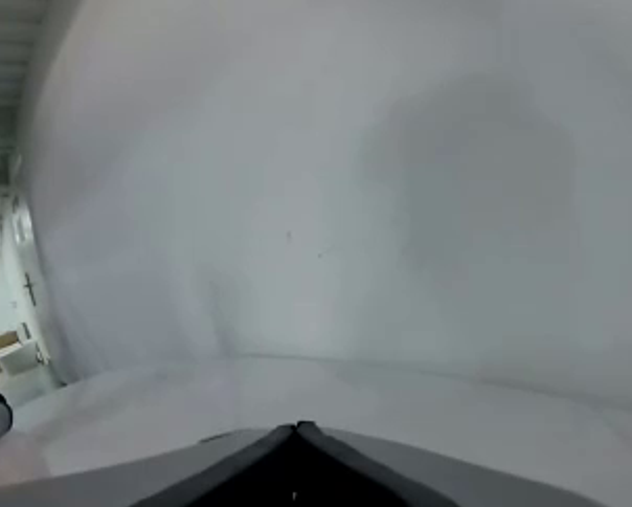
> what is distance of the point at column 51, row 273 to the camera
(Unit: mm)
1644 mm
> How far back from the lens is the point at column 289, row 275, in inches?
20.4 in
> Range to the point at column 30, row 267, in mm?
2161 mm
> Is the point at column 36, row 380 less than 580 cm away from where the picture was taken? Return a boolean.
true
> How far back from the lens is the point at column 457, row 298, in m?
0.370 m
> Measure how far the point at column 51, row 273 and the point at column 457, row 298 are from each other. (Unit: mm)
2254 mm
